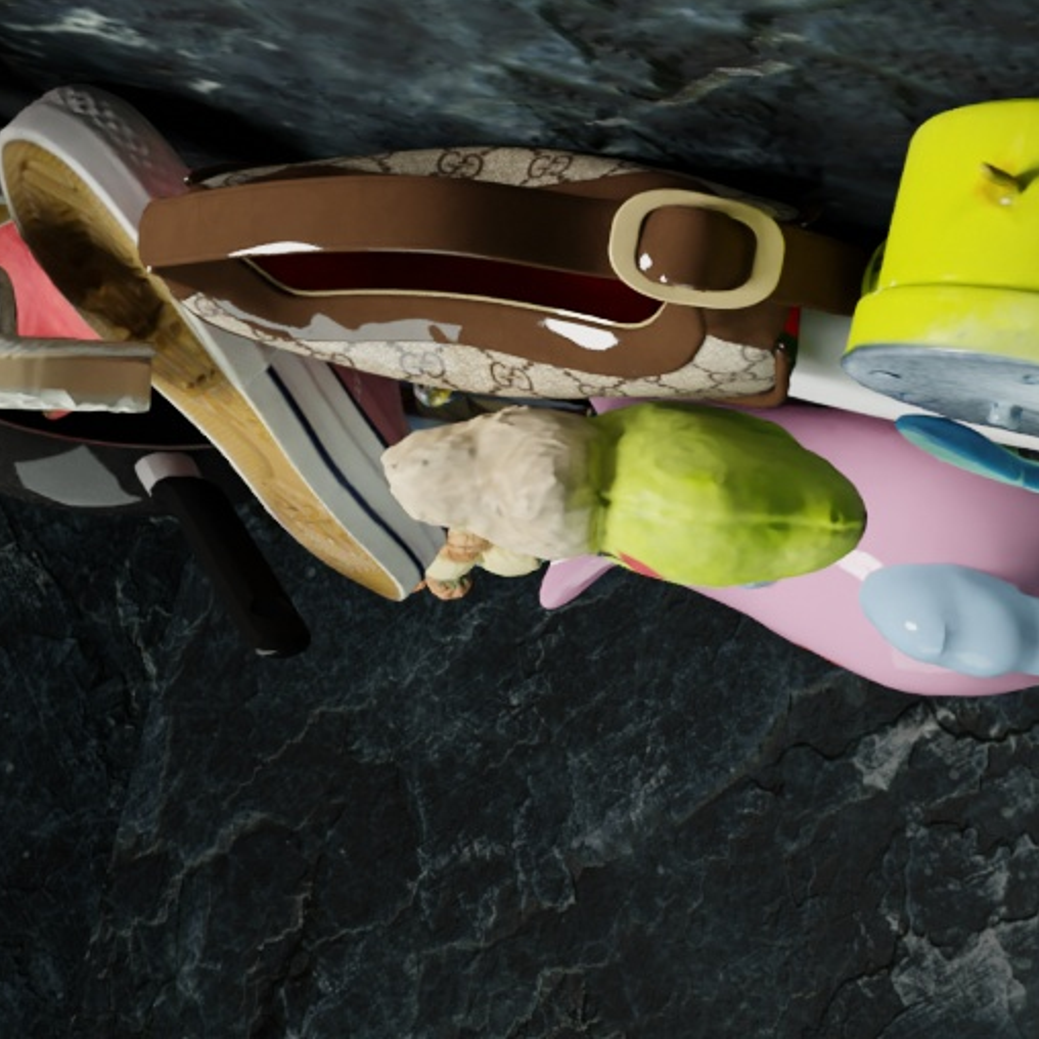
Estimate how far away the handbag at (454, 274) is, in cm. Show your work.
Endpoints: (136, 242), (859, 293)
Physical span ≈ 17.1 cm
Apparent span = √((859 - 136)² + (293 - 242)²) = 725 px
Focal length ≈ 1880 px
Depth = focal length × physical span / apparent span = 1880 × 17.1 / 725 = 44.3 cm
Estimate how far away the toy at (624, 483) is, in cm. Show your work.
Endpoints: (392, 493), (860, 493)
Physical span ≈ 12.1 cm
Apparent span = 860 - 392 = 468 px
Depth = focal length × physical span / apparent span = 1880 × 12.1 / 468 = 48.6 cm
